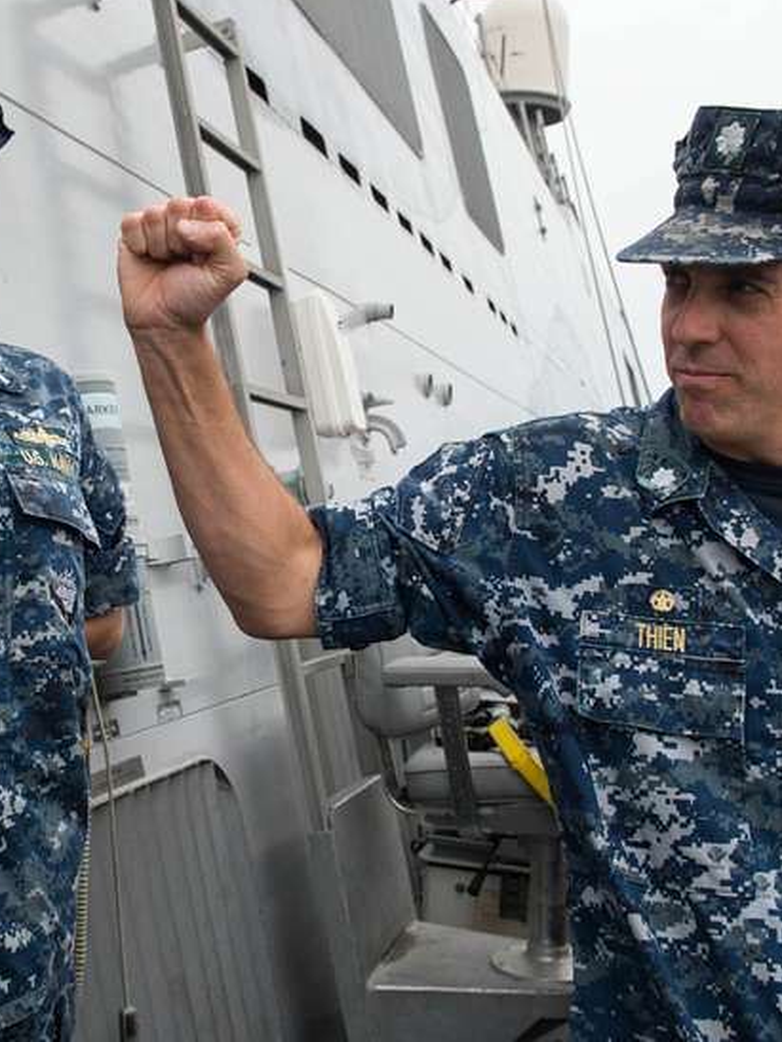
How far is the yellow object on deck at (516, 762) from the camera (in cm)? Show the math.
Edge pixels: (494, 717), (551, 802)
Real span ≈ 18.5 cm
Span in the image = sqrt((551 - 494)^2 + (802 - 717)^2) = 102 px
Focal length ≈ 1210 px
Distance from the camera = focal length * real span / span in the image = 1210 * 18.5 / 102 = 219.5 cm
